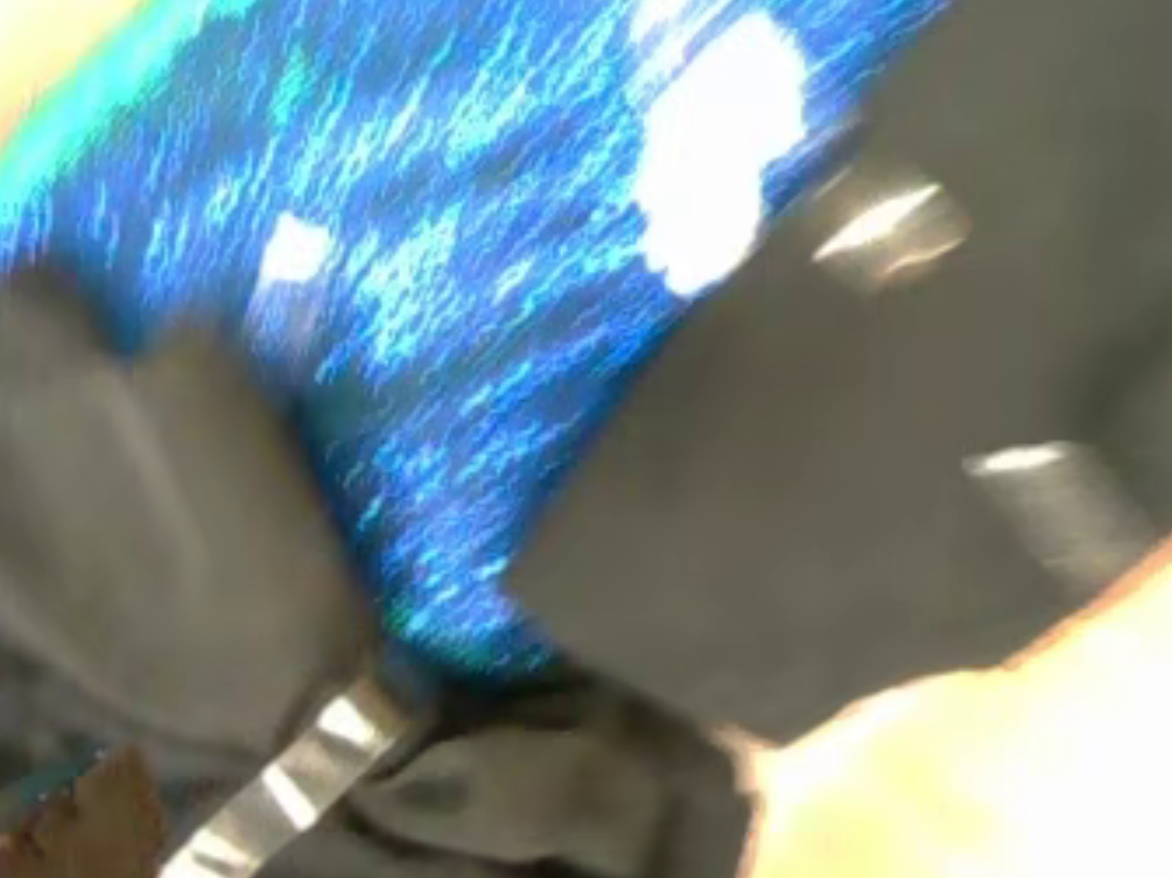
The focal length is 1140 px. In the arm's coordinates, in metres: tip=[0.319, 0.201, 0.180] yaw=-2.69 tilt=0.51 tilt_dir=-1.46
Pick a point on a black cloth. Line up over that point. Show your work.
Black cloth: at (774, 561)
Spot straight below the gripper: (572, 620)
Error right in the picture ≈ 0.036 m
Error up in the picture ≈ 0.010 m
Picture right, in the arm's axes = (cos(yaw), sin(yaw)) = (cos(-2.69), sin(-2.69)) = (-0.900, -0.436)
Picture up, in the arm's axes = (-sin(yaw), cos(yaw)) = (0.436, -0.900)
Move = error right × picture right + error up × picture up = 0.036 × (-0.900, -0.436) + 0.010 × (0.436, -0.900) = (-0.028, -0.025) m
Target = tip + move = (0.319, 0.201) + (-0.028, -0.025) = (0.291, 0.176) m
Length of the move = √((-0.028)² + (-0.025)²) = 0.038 m
Lined up to begin with (within 0.02 m)? 0.038 ≥ 0.02, so no
